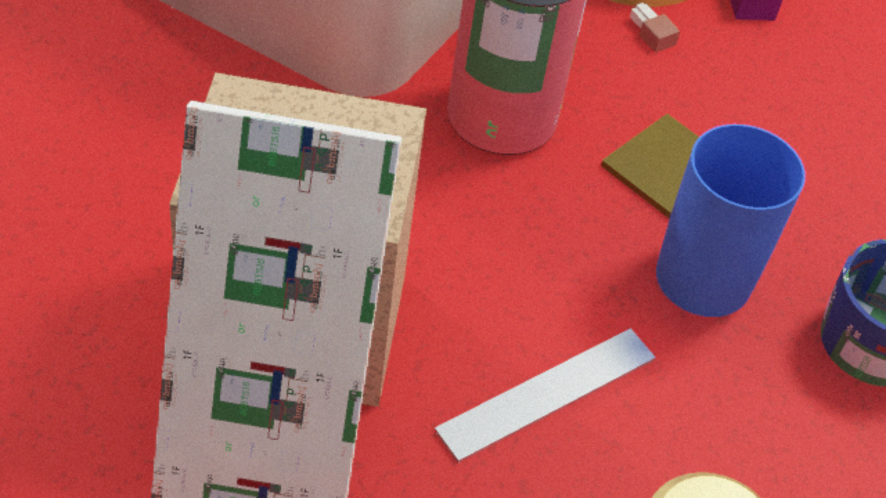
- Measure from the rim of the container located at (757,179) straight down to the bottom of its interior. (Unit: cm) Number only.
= 8.6
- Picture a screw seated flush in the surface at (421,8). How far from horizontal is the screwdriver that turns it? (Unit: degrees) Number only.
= 0
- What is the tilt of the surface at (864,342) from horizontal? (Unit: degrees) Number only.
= 87
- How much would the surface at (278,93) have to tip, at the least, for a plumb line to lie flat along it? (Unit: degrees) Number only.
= 90
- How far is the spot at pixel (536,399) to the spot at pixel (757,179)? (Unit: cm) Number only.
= 16.8
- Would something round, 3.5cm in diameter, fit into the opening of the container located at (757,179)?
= yes
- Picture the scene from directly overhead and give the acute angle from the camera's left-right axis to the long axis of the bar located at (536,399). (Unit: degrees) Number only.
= 33
